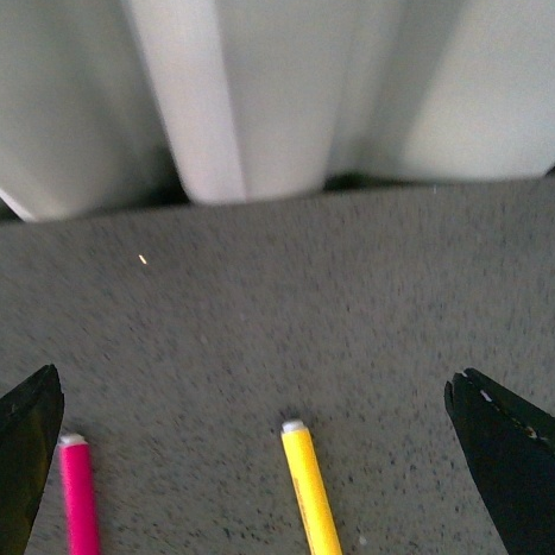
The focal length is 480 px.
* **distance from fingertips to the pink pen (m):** 0.212
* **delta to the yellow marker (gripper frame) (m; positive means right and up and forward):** 0.045, -0.154, 0.083
